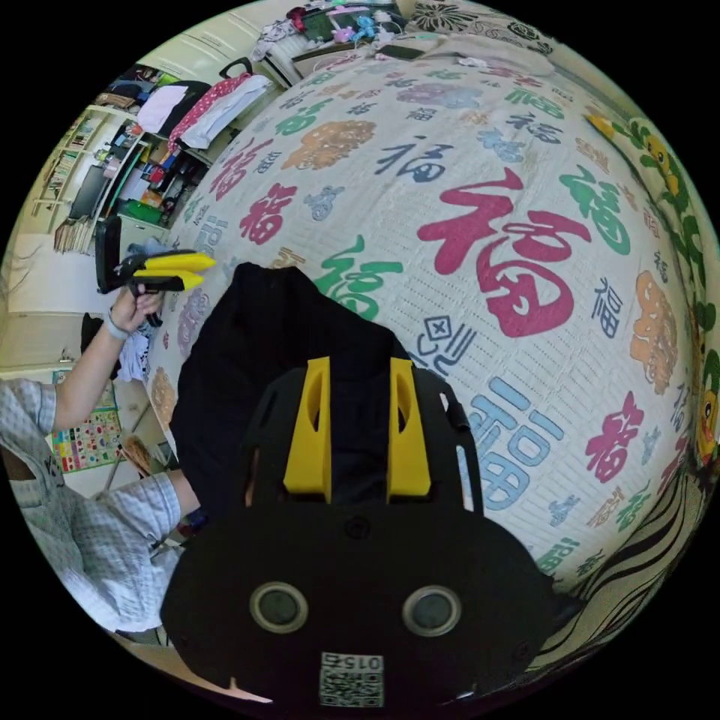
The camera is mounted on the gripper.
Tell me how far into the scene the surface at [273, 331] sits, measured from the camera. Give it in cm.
28.3 cm

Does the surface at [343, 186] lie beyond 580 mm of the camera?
no

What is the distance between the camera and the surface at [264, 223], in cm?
31.2 cm

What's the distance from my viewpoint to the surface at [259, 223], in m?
0.316 m

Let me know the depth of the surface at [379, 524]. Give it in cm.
4.5 cm

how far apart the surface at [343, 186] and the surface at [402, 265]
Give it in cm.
17.5 cm

